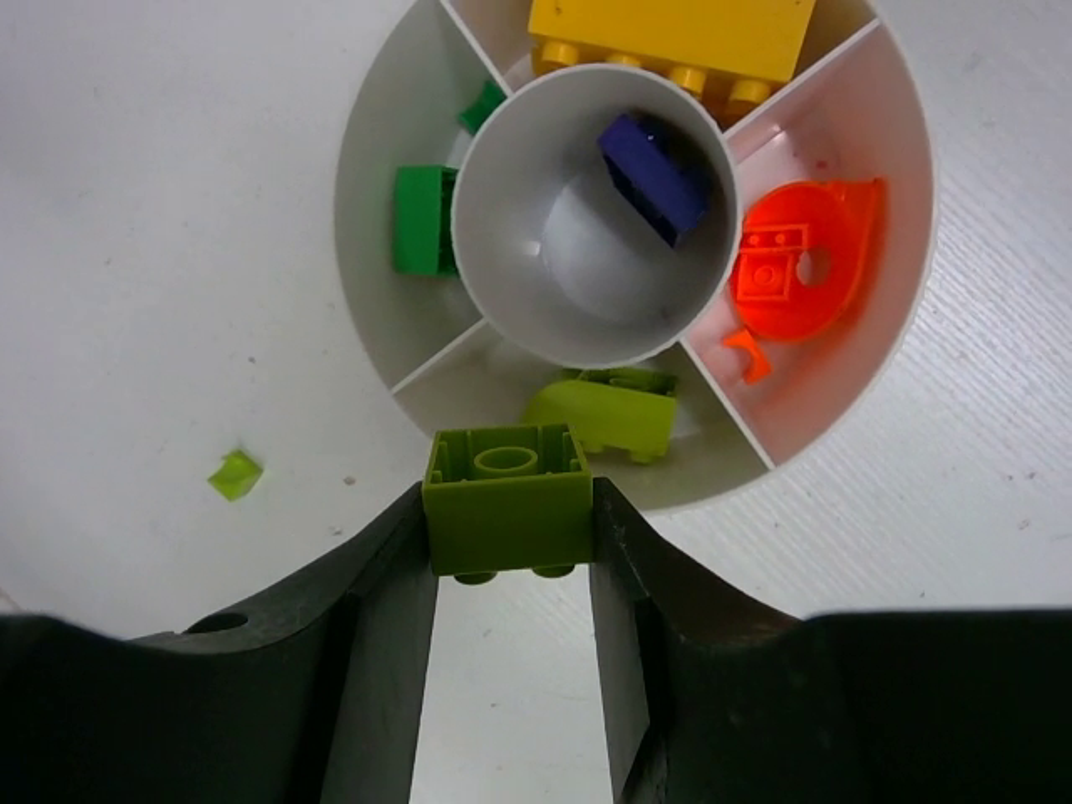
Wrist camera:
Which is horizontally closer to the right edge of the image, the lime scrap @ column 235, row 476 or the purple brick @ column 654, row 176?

the purple brick

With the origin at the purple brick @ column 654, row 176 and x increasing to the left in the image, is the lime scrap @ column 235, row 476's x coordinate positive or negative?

positive

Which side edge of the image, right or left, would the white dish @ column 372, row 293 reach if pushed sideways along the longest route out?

right

